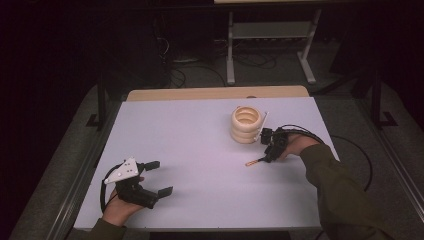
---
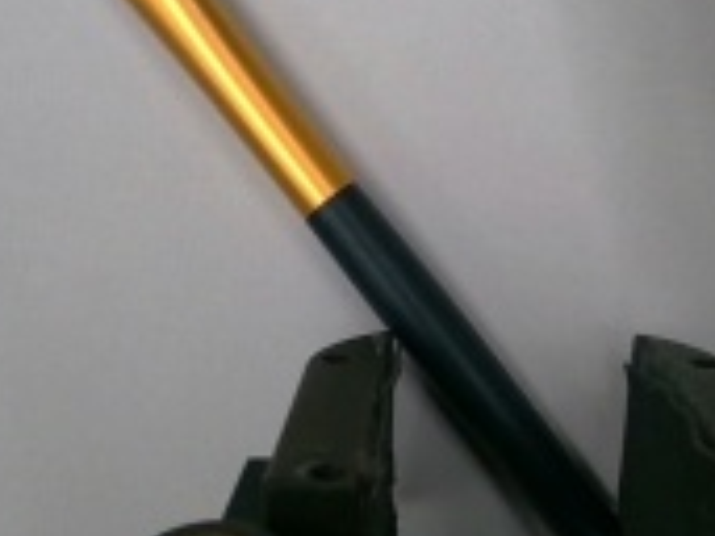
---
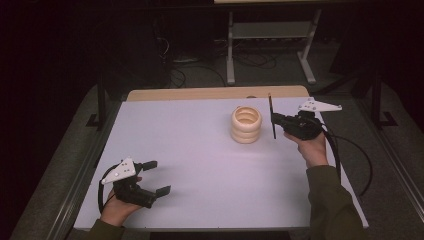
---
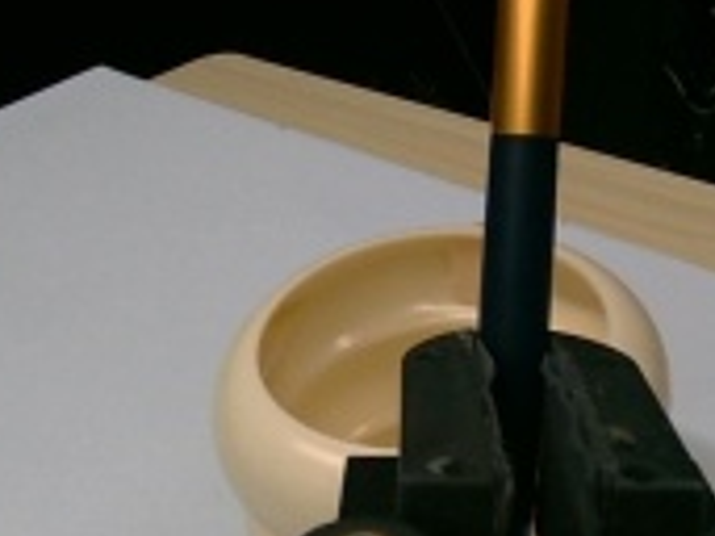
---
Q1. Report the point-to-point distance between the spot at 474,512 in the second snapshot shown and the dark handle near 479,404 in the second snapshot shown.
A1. 0.015 metres

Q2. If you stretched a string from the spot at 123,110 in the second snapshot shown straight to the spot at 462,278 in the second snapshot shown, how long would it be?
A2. 0.046 metres

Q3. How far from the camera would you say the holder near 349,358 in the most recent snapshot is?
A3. 0.247 metres

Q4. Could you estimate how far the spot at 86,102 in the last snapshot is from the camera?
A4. 0.623 metres

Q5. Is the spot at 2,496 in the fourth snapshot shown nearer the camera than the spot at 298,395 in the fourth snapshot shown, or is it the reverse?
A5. The spot at 298,395 in the fourth snapshot shown

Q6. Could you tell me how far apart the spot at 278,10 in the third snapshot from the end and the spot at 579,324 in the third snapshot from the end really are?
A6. 0.052 metres

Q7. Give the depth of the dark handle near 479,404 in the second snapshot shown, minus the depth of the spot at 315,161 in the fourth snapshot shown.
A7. -0.391 metres

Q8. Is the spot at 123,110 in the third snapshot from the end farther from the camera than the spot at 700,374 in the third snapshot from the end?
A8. Yes

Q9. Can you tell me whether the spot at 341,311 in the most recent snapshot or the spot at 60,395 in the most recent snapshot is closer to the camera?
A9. The spot at 341,311 in the most recent snapshot

